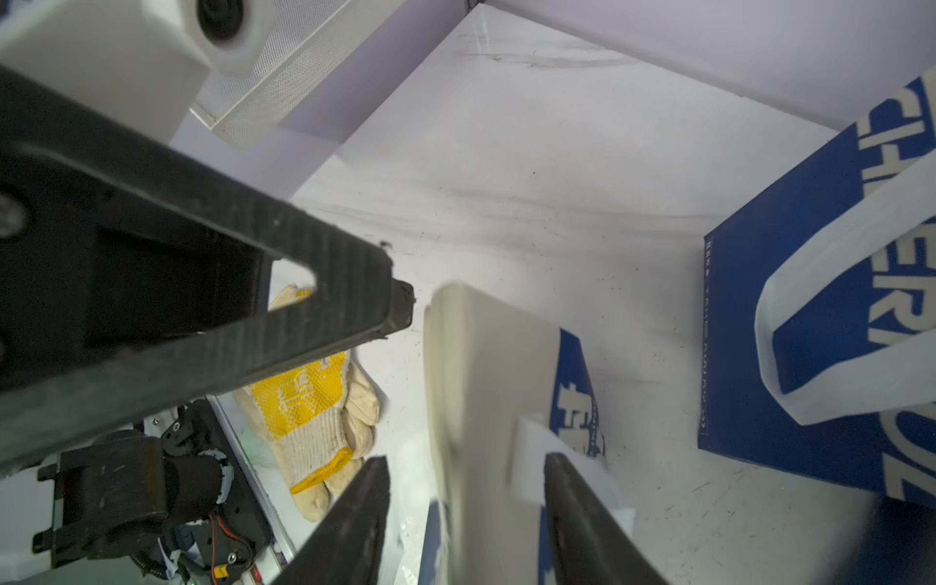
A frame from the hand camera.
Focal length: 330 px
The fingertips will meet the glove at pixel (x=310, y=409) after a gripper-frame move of 17.5 cm left, 19.4 cm down and 21.0 cm forward.
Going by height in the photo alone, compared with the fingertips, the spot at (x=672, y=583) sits lower.
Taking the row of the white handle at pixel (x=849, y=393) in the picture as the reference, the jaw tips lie below it.
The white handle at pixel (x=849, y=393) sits 18.2 cm from the gripper's fingertips.
